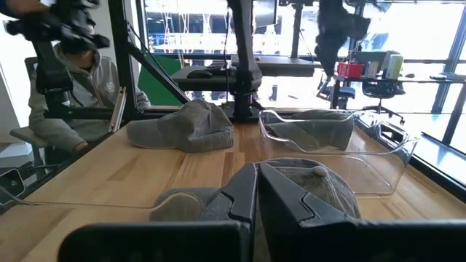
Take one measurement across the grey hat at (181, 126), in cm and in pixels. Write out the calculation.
True span ≈ 27.5 cm
Edges: (127, 126), (232, 126)
Apparent span = 232 - 127 = 105 px
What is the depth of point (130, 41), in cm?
68.7
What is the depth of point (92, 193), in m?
0.395
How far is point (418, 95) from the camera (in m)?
3.422
